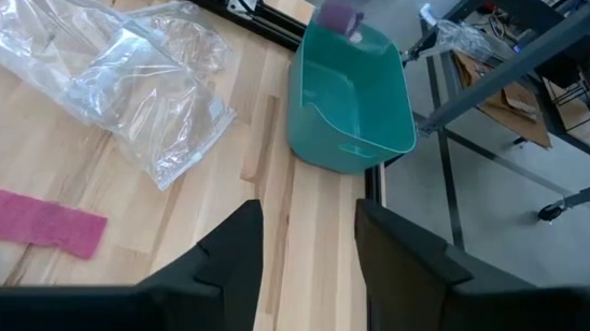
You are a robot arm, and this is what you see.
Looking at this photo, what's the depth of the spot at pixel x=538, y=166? 261.9 centimetres
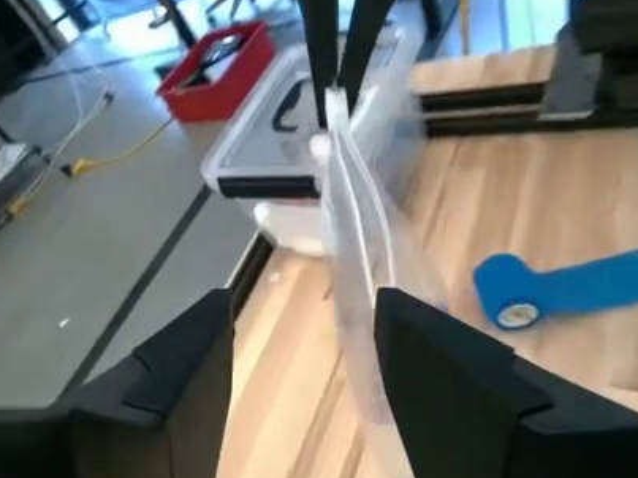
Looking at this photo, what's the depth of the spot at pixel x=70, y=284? 219.7 centimetres
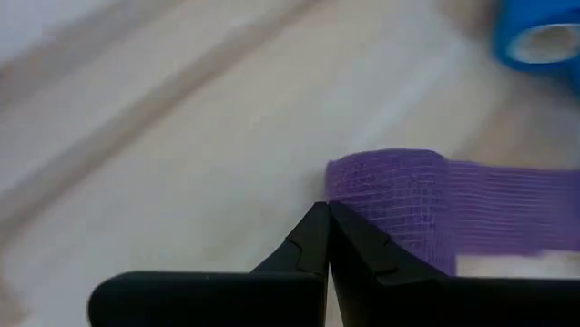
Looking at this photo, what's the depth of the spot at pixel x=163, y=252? 12.2 centimetres
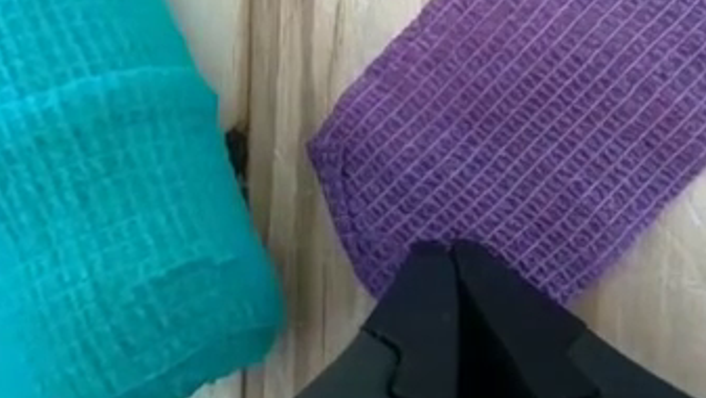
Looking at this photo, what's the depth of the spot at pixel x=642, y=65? 10.2 centimetres
